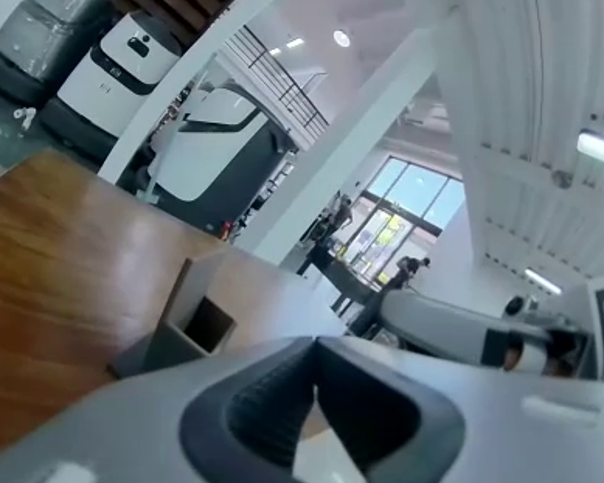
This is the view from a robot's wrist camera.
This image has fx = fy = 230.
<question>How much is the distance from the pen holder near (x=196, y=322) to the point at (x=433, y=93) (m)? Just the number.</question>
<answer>6.81</answer>
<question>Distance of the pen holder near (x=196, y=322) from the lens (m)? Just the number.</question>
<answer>0.26</answer>
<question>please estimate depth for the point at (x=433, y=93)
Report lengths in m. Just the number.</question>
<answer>4.75</answer>
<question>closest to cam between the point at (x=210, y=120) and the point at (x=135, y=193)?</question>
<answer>point at (x=135, y=193)</answer>
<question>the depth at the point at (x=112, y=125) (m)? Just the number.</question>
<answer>1.24</answer>
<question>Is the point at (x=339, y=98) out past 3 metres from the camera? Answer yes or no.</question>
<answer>yes</answer>
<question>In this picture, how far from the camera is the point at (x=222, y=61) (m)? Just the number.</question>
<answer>4.89</answer>
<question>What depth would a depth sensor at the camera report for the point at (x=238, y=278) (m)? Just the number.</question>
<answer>0.61</answer>
